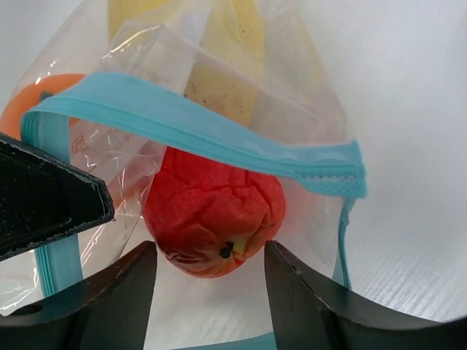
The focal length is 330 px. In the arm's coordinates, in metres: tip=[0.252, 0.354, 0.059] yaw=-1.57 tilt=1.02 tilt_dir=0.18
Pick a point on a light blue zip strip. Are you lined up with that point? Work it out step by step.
Light blue zip strip: pixel (123, 102)
Where the gripper would land if lowered vertically: (209, 248)
Gap right in the picture ≈ -0.005 m
Gap up in the picture ≈ 0.041 m
Picture right, in the arm's axes = (cos(yaw), sin(yaw)) = (cos(-1.57), sin(-1.57)) = (0.001, -1.000)
Picture up, in the arm's axes = (-sin(yaw), cos(yaw)) = (1.000, 0.001)
Move = gap right × picture right + gap up × picture up = -0.005 × (0.001, -1.000) + 0.041 × (1.000, 0.001) = (0.041, 0.005) m
New position = tip + move = (0.252, 0.354) + (0.041, 0.005) = (0.293, 0.359) m
Length of the move = √(0.041² + 0.005²) = 0.041 m
Lined up (within 0.02 m)? 0.041 ≥ 0.02, so no
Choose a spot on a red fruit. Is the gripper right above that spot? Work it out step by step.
Red fruit: pixel (211, 213)
Where the gripper would land if lowered vertically: (209, 248)
Gap right in the picture ≈ 0.007 m
Gap up in the picture ≈ 0.014 m
Picture right, in the arm's axes = (cos(yaw), sin(yaw)) = (cos(-1.57), sin(-1.57)) = (0.001, -1.000)
Picture up, in the arm's axes = (-sin(yaw), cos(yaw)) = (1.000, 0.001)
Move = gap right × picture right + gap up × picture up = 0.007 × (0.001, -1.000) + 0.014 × (1.000, 0.001) = (0.014, -0.007) m
New position = tip + move = (0.252, 0.354) + (0.014, -0.007) = (0.266, 0.347) m
Length of the move = √(0.014² + (-0.007)²) = 0.016 m
Lined up (within 0.02 m)? 0.016 < 0.02, so yes
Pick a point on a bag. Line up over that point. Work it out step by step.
Bag: pixel (203, 79)
Where the gripper would land if lowered vertically: (209, 248)
Gap right in the picture ≈ -0.012 m
Gap up in the picture ≈ 0.097 m
Picture right, in the arm's axes = (cos(yaw), sin(yaw)) = (cos(-1.57), sin(-1.57)) = (0.001, -1.000)
Picture up, in the arm's axes = (-sin(yaw), cos(yaw)) = (1.000, 0.001)
Move = gap right × picture right + gap up × picture up = -0.012 × (0.001, -1.000) + 0.097 × (1.000, 0.001) = (0.097, 0.012) m
New position = tip + move = (0.252, 0.354) + (0.097, 0.012) = (0.349, 0.366) m
Length of the move = √(0.097² + 0.012²) = 0.098 m
Lined up already (within 0.02 m)? 0.098 ≥ 0.02, so no
